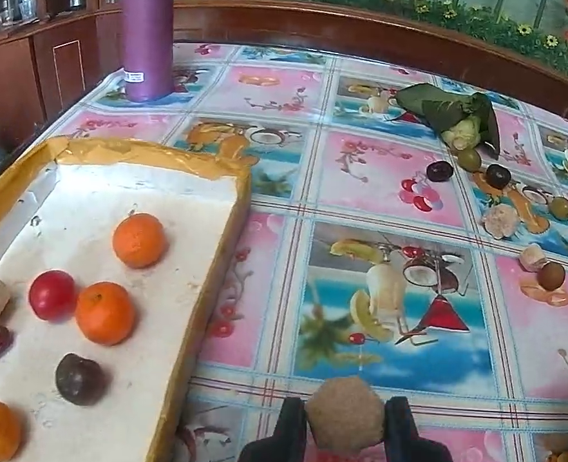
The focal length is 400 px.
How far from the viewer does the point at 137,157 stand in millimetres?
289

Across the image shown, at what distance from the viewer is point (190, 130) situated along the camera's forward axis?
0.391 m

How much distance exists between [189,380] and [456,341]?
0.532 ft

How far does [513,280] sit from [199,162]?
9.94 inches

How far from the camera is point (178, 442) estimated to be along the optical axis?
6.66 inches

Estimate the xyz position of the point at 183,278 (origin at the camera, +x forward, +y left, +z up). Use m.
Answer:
(0.245, 0.064, -0.028)

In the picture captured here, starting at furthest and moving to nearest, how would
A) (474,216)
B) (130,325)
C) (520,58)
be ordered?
1. (520,58)
2. (474,216)
3. (130,325)

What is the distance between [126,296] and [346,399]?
14.6cm

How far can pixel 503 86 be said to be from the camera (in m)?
1.133

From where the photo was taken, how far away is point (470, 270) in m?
0.270

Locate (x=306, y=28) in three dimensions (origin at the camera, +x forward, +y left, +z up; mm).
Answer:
(1151, -47, 654)

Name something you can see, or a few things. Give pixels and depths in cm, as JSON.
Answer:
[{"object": "tall purple flask", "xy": [148, 13], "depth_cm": 38.5}, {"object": "red fruit", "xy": [52, 296], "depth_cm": 20.3}, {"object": "white tray", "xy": [220, 173], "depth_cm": 28.3}, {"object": "green fruit", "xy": [469, 160], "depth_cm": 37.4}]

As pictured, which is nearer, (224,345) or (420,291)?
(224,345)

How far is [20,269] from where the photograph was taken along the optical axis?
241 millimetres

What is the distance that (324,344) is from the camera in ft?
0.714

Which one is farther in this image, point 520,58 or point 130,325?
point 520,58

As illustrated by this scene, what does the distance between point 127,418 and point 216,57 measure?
50.2cm

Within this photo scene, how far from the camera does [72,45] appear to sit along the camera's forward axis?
46.26 inches
